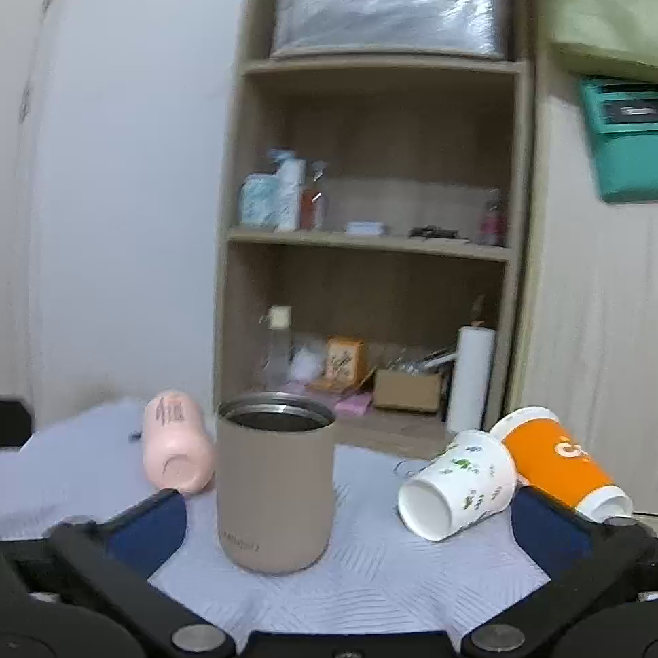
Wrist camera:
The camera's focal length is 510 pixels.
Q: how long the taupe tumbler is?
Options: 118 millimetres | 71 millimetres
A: 118 millimetres
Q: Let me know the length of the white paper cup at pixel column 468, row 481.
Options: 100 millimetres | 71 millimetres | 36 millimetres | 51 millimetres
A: 100 millimetres
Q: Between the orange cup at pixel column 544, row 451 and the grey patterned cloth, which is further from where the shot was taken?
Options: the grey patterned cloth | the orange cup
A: the orange cup
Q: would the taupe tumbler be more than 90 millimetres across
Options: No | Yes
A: No
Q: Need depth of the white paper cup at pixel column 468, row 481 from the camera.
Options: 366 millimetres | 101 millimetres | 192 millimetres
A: 366 millimetres
